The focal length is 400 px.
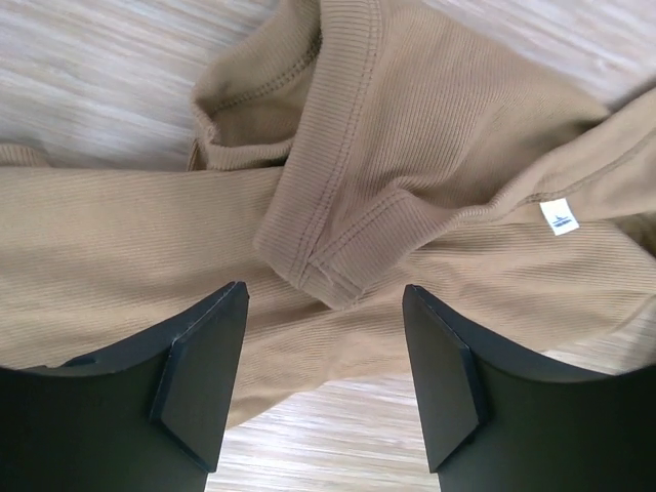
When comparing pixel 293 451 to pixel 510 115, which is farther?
pixel 293 451

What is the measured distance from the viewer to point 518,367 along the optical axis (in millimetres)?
73

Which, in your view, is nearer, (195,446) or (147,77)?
(195,446)

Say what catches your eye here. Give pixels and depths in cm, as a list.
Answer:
- ribbed cloth [431,133]: 16.2 cm
- small white label [559,217]: 17.9 cm

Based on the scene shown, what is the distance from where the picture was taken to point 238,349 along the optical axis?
13.9cm

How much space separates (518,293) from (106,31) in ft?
0.710

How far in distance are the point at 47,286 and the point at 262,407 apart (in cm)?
11.3

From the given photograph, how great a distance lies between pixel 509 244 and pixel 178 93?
16.1 centimetres

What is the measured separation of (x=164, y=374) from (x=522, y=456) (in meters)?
0.065

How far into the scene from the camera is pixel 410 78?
163 millimetres

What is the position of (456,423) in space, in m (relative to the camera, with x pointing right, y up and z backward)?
(0.028, -0.039, -0.088)

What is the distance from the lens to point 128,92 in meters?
0.161

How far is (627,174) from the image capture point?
0.620ft

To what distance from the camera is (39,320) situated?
16.6 cm

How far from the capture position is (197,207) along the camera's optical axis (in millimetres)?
163

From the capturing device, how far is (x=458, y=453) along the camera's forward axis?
0.285ft

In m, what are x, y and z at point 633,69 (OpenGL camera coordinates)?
(0.145, 0.084, -0.190)

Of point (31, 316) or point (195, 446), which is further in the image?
point (31, 316)
